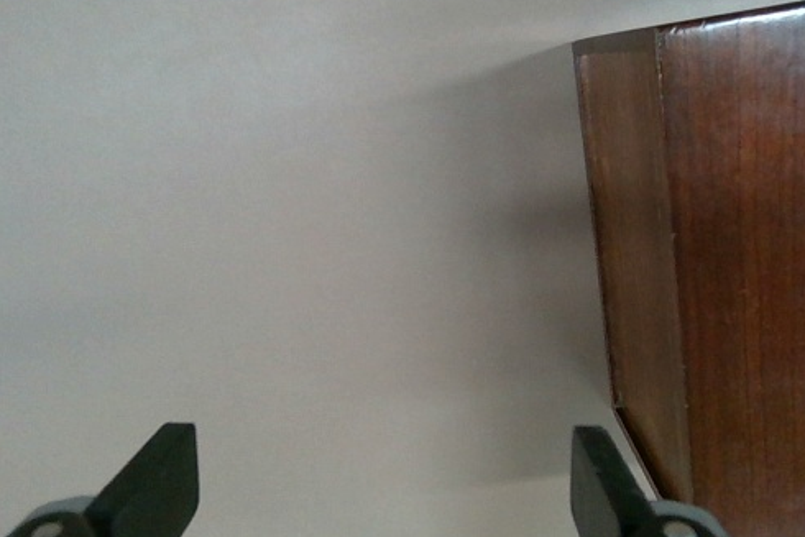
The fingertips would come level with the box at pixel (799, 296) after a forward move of 0.194 m.
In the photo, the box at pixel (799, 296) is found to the right of the gripper.
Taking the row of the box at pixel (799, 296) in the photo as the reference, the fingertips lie below it.
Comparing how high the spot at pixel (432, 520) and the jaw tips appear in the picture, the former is lower.
